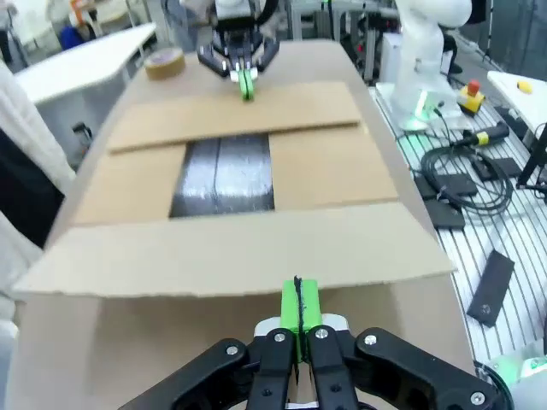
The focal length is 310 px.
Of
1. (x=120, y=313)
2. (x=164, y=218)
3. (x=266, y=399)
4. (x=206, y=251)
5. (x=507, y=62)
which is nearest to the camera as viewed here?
(x=266, y=399)

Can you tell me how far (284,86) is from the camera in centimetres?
43.7

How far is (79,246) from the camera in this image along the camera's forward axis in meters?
0.25

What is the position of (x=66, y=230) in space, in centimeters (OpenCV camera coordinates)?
(-33.9, 3.5, 43.4)

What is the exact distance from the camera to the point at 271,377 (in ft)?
0.28

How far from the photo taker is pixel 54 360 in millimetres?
299

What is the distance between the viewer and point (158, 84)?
2.368 feet

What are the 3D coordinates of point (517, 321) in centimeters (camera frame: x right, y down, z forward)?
(44.4, 20.3, 40.5)

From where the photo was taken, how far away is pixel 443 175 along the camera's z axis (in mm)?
618

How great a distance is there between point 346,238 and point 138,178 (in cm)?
24.4

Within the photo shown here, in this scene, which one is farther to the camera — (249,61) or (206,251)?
(249,61)

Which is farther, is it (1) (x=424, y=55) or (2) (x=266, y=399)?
(1) (x=424, y=55)

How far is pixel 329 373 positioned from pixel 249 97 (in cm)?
39.0

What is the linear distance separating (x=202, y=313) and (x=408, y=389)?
0.29 metres

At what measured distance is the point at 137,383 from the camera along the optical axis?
28.6cm

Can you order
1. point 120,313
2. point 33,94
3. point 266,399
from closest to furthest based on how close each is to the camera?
1. point 266,399
2. point 120,313
3. point 33,94

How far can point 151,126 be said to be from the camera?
15.61 inches

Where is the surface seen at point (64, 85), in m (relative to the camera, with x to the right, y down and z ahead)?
(-0.757, -0.451, 0.894)

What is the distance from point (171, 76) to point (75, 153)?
1.04 meters

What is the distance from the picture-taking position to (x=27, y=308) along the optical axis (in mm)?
345

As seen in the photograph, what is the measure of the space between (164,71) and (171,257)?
2.164 feet

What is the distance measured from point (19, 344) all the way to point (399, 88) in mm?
980

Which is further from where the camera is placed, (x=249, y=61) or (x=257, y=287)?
(x=249, y=61)
